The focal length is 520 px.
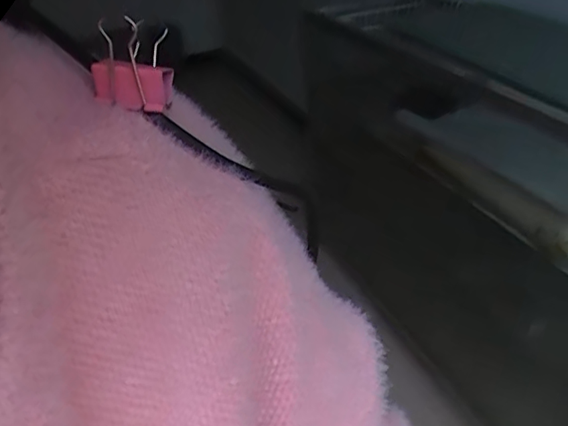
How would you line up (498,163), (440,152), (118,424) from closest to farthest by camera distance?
(118,424) < (498,163) < (440,152)

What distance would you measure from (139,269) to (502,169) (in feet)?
3.036

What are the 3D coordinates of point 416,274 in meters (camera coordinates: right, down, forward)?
(0.346, 0.162, 1.368)

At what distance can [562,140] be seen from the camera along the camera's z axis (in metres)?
0.744

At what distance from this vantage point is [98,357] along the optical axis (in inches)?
6.20

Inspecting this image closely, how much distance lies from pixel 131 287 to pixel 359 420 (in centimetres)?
13.1

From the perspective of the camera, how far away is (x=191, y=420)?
0.164m

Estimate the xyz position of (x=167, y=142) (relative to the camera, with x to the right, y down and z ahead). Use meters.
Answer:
(-0.040, -0.024, 0.177)

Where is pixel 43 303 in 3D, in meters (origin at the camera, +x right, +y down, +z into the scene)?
(-0.064, 0.024, 0.137)

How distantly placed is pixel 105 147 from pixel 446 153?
1008 mm

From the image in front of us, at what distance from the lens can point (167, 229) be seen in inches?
6.57

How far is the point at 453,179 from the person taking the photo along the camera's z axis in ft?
3.492

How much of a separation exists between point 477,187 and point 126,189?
0.933 meters

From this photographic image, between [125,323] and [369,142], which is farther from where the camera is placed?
[369,142]

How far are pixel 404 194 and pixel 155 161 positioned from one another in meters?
1.133

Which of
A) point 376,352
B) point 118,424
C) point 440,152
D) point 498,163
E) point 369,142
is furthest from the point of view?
point 369,142

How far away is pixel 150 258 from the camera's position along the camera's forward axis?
0.541 feet

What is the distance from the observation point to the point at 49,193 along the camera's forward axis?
0.143 meters

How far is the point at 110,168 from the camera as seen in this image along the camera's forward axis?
0.163 m

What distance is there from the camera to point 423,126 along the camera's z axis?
112.8 centimetres

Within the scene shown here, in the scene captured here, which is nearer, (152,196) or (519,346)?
(152,196)

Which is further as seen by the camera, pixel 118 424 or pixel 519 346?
pixel 519 346

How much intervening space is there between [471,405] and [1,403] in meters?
1.426
